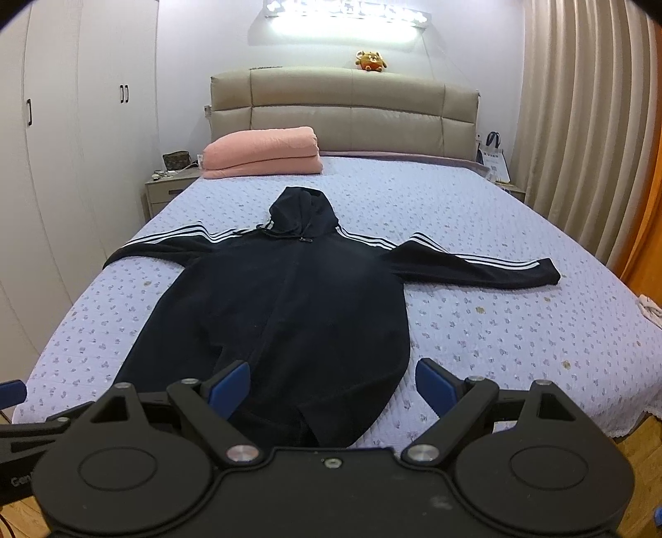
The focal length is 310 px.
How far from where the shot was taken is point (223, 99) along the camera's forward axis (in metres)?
1.72

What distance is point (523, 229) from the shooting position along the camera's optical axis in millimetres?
1091

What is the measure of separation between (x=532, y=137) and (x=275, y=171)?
1.98 meters

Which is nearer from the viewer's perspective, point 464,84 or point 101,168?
point 101,168

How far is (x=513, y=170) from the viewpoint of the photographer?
2.21 meters

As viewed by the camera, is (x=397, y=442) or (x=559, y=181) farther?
(x=559, y=181)

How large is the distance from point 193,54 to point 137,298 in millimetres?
2132

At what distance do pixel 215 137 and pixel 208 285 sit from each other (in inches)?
68.80

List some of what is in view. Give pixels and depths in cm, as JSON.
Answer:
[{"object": "padded beige headboard", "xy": [352, 107], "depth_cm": 183.8}, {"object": "folded pink blanket", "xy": [260, 153], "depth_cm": 143.1}]

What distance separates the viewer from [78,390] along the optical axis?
1.241 ft

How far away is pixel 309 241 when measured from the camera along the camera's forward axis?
819mm

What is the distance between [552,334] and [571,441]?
662 millimetres

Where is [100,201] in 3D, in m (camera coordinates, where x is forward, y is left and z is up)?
(1.369, 1.368, 0.508)

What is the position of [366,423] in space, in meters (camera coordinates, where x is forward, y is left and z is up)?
(0.381, -0.042, -0.180)

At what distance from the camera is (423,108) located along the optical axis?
1.86 metres

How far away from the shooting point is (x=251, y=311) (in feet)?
1.85

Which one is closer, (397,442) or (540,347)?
(397,442)

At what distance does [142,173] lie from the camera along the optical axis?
179.7cm
